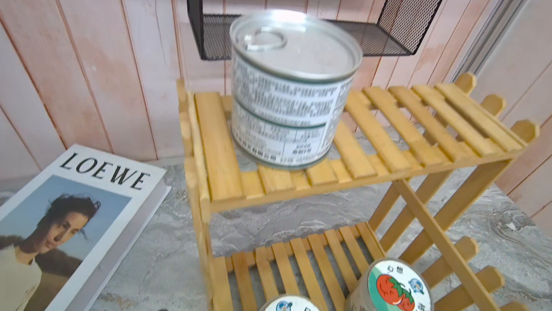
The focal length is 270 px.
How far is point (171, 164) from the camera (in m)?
0.53
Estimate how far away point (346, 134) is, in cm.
20.6
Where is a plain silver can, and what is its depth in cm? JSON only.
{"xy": [296, 58], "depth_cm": 13.7}
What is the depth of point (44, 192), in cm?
39.5
